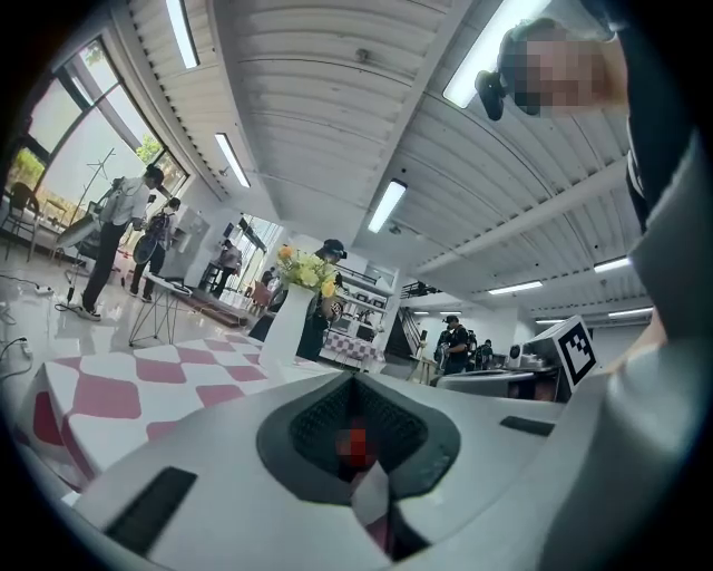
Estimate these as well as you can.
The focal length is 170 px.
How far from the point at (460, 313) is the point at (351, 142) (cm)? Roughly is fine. 602
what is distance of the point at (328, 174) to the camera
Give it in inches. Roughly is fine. 92
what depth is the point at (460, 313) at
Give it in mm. 5448
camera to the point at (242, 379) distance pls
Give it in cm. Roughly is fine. 28
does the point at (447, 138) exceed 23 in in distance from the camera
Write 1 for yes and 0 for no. 1
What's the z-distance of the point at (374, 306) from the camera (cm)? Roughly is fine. 385
